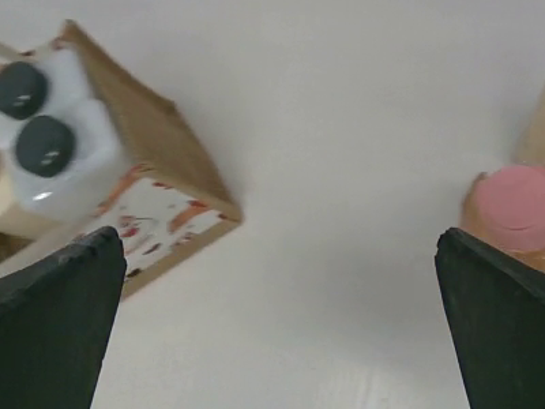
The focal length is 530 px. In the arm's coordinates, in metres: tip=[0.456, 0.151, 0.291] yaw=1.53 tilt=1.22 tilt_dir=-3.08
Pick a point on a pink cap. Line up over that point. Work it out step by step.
Pink cap: pixel (518, 232)
Spot straight below the gripper: (381, 310)
Error right in the picture ~ 0.084 m
Error up in the picture ~ 0.028 m
Picture right, in the arm's axes = (cos(yaw), sin(yaw)) = (cos(1.53), sin(1.53)) = (0.041, 0.999)
Picture up, in the arm's axes = (-sin(yaw), cos(yaw)) = (-0.999, 0.041)
Move = error right * picture right + error up * picture up = 0.084 * (0.041, 0.999) + 0.028 * (-0.999, 0.041) = (-0.025, 0.085) m
Target = tip + move = (0.456, 0.151) + (-0.025, 0.085) = (0.431, 0.236) m
Distance to move = sqrt((-0.025)**2 + 0.085**2) = 0.089 m
Lined up to begin with (within 0.02 m)? 0.089 >= 0.02, so no
